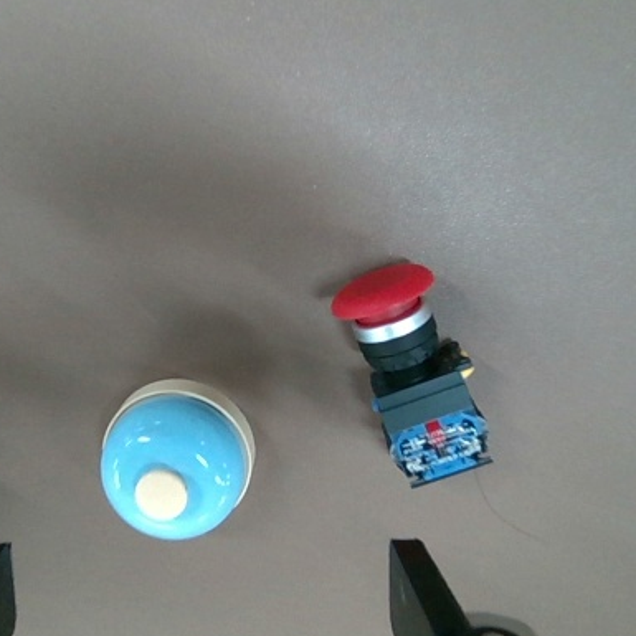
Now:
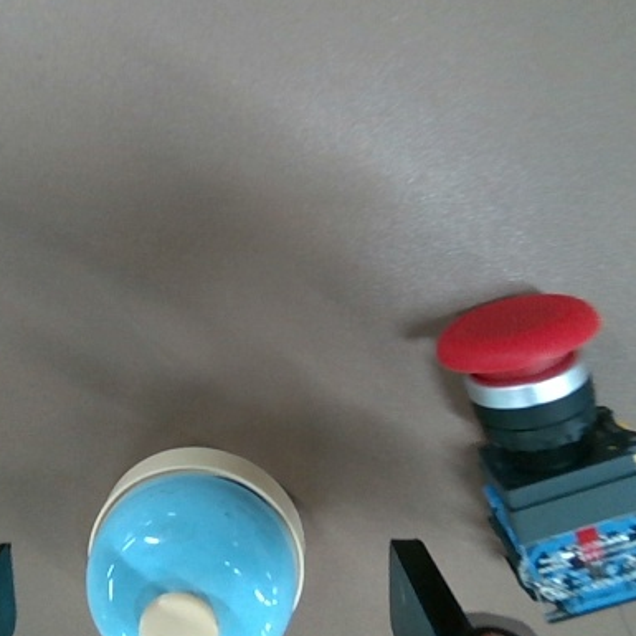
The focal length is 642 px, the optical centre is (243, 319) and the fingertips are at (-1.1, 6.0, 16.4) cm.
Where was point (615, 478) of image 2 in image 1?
[449, 387]
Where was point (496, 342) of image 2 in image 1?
[369, 298]
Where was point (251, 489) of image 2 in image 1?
[213, 406]
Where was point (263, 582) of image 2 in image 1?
[220, 469]
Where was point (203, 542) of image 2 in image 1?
[179, 440]
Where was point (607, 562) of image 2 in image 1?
[447, 444]
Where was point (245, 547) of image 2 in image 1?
[208, 445]
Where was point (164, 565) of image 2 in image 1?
[152, 454]
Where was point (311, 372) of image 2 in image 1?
[252, 321]
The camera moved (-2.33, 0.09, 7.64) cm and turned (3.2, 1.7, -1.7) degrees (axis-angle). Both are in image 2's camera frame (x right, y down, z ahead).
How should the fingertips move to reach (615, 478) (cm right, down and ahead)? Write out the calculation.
Match in image 1: (449, 387)
Lens distortion: small
Without the rotation = (449, 387) rotated by (-3.2, -1.7, 1.7) degrees = (427, 429)
Shift in x = 427 − 615 = -188 px
Pixels from centre = 427 − 243 = 184 px
Depth = (focal length × move right − pixels from centre × move ahead) / shift = (642 × (-2.33) − 184 × 7.64) / (-188) = (-1495.86 − 1405.76) / (-188) = -2901.62 / (-188) = 15.4 cm
Right of the camera = (x − centre x) × depth / focal length = (615 − 243) × 15.4 / 642 = 8.9 cm
Down from the camera = (y − centre y) × depth / focal length = (478 − 319) × 15.4 / 642 = 3.8 cm
From the fingertips = (right, down, depth) − fingertips = (8.9, 3.8, 15.4) − (-1.1, 6.0, 16.4) = (10.0, -2.2, -1.0) cm
Between the fingers? no
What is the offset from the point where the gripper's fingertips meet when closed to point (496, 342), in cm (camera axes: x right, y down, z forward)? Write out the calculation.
Match in image 1: (369, 298)
Lens distortion: small
Without the rotation = (369, 298) rotated by (-3.2, -1.7, 1.7) degrees = (349, 337)
Shift in x = 349 − 496 = -147 px
Pixels from centre = 349 − 243 = 106 px
Depth = (focal length × move right − pixels from centre × move ahead) / shift = (642 × (-2.33) − 106 × 7.64) / (-147) = (-1495.86 − 809.84) / (-147) = -2305.7 / (-147) = 15.7 cm
Right of the camera = (x − centre x) × depth / focal length = (496 − 243) × 15.7 / 642 = 6.2 cm
Down from the camera = (y − centre y) × depth / focal length = (342 − 319) × 15.7 / 642 = 0.6 cm
From the fingertips = (right, down, depth) − fingertips = (6.2, 0.6, 15.7) − (-1.1, 6.0, 16.4) = (7.3, -5.4, -0.7) cm
Between the fingers? no
